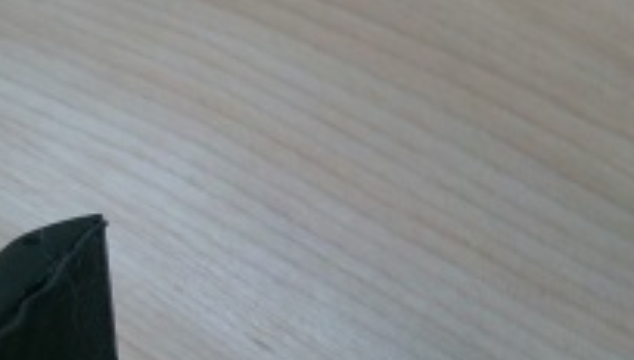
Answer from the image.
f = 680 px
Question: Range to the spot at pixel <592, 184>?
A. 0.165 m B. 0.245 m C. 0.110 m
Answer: A.

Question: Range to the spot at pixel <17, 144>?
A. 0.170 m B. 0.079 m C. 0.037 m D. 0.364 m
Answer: A.

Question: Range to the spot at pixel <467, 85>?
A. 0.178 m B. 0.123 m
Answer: A.

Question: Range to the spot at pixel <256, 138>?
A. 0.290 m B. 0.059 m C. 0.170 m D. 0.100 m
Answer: C.

